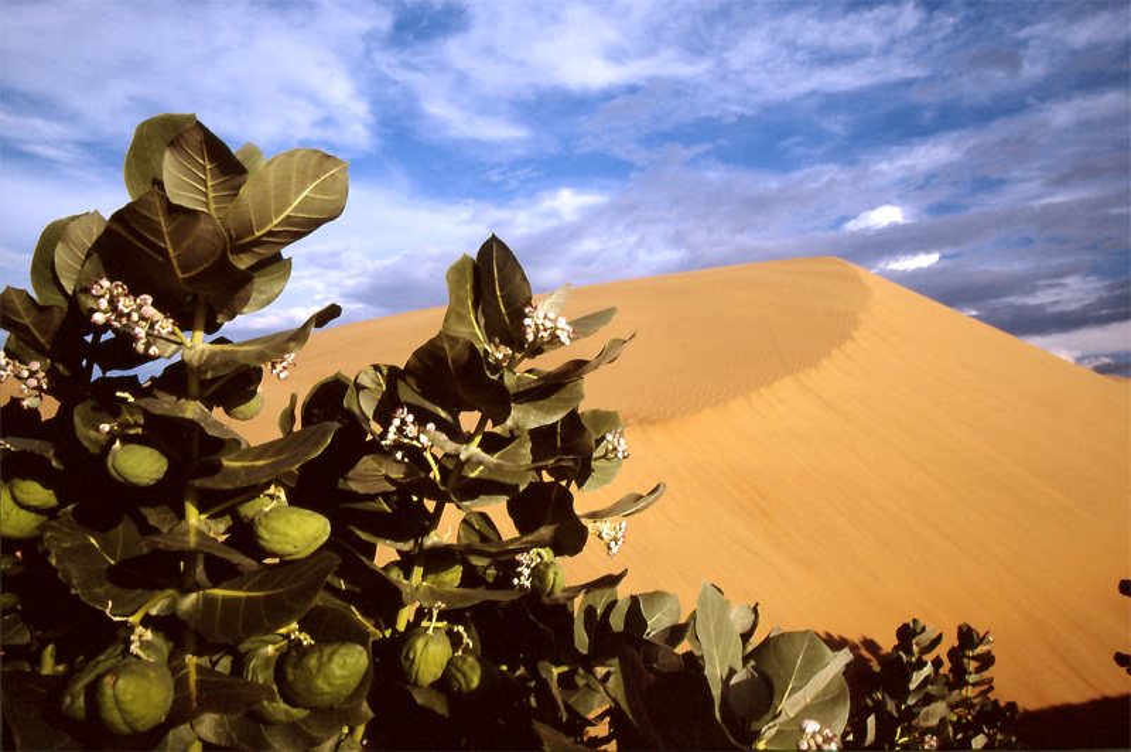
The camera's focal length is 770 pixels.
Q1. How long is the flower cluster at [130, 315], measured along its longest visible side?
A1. Around 9.4 cm.

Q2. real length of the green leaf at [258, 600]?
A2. Around 15.0 cm.

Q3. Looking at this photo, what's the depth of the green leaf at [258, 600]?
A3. Around 73.5 cm.

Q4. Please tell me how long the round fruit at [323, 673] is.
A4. Around 8.9 cm.

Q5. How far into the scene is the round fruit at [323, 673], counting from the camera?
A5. Around 73.7 cm.

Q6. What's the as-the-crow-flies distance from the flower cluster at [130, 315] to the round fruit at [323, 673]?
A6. Around 39.4 cm.

